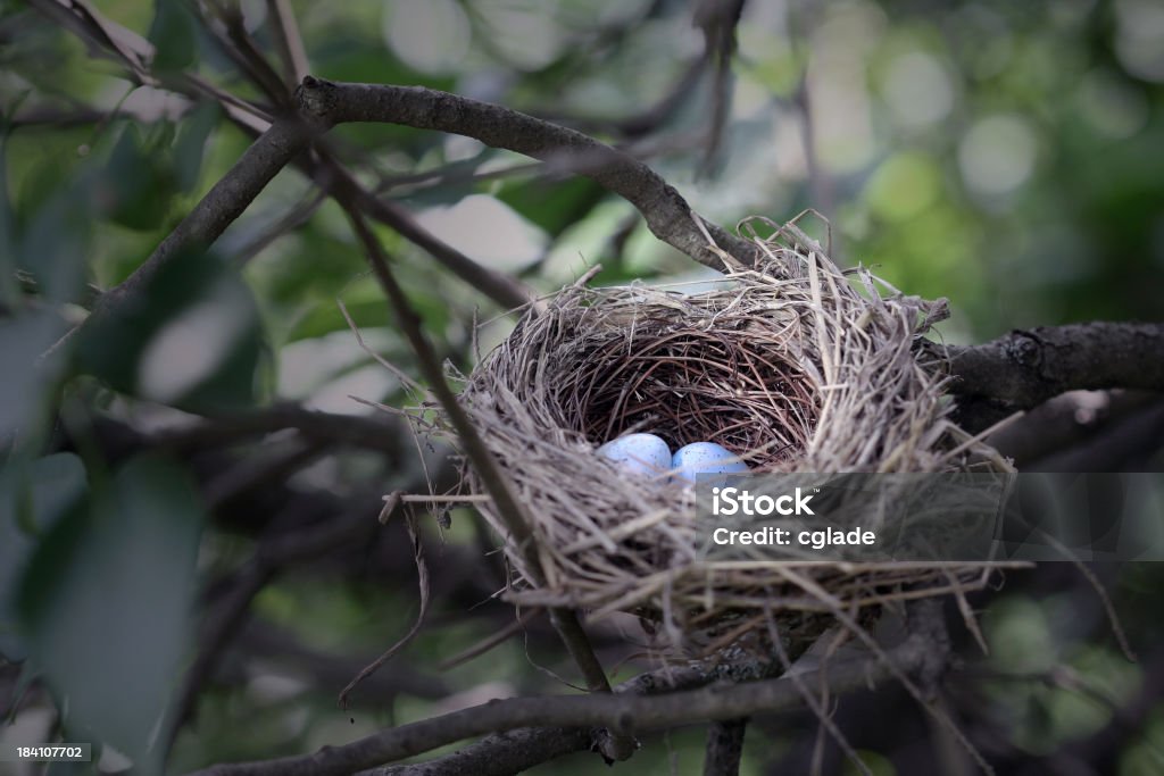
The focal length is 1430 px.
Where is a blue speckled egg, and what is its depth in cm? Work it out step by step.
Pixel: (705, 461)
Opposite edges: (671, 461), (745, 464)
Span in the image = sqrt((745 - 671)^2 + (464 - 461)^2) = 74 px
Actual span: about 2.8 cm
Depth = focal length * actual span / span in the image = 1430 * 2.8 / 74 = 54.1 cm
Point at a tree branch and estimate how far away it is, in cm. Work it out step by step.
Pixel: (485, 474)
Opposite edges: (346, 203), (630, 753)
Span in the image = sqrt((630 - 346)^2 + (753 - 203)^2) = 619 px
Actual span: about 16.5 cm
Depth = focal length * actual span / span in the image = 1430 * 16.5 / 619 = 38.1 cm
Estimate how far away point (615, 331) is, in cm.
58.3
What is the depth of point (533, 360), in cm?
53.8
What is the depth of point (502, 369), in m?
0.524
